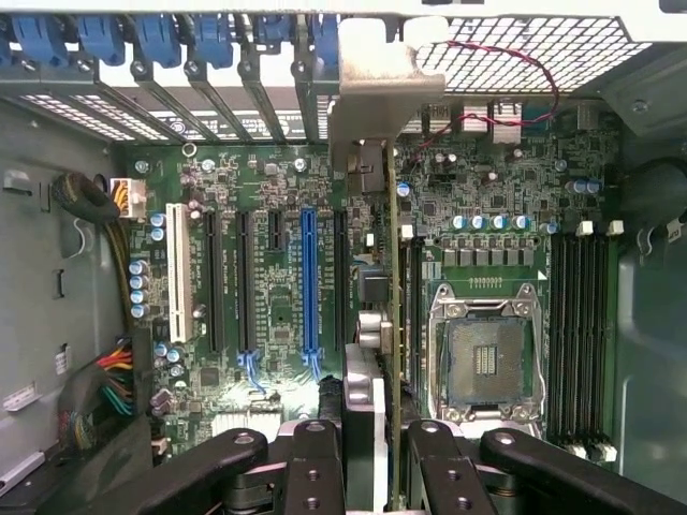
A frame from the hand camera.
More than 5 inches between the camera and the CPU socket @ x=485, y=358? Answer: yes
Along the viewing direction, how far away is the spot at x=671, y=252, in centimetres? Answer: I'd estimate 24.0 centimetres.
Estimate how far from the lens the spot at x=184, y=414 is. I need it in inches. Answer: Roughly 10.8 inches from the viewpoint.
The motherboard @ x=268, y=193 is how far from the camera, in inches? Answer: It's roughly 10.6 inches from the lens.
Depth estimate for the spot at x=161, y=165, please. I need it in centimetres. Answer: Looks like 26.7 centimetres.
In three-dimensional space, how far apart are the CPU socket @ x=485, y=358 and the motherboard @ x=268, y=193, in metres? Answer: About 0.179 metres.
